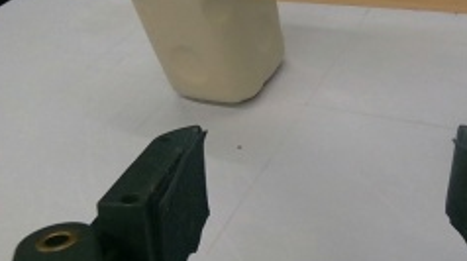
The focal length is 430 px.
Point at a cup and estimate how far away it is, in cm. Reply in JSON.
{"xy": [208, 20], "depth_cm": 27.3}
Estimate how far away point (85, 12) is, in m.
0.521
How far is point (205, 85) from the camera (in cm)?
31.8
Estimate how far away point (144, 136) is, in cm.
32.4
